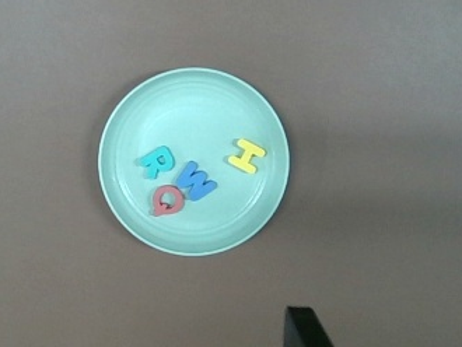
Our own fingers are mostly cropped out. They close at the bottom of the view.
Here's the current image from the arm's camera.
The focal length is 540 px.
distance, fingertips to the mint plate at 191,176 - 0.427m.
